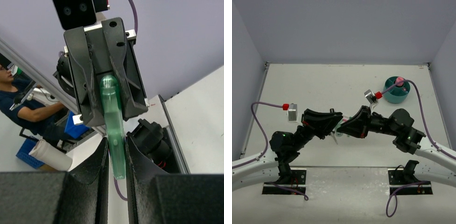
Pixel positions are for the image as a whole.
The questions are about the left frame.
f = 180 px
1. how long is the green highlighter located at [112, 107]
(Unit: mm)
73 mm, roughly.
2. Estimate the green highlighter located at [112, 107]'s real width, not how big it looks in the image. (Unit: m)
The green highlighter located at [112, 107]: about 0.011 m.
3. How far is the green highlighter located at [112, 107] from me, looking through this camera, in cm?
12.1 cm or so.
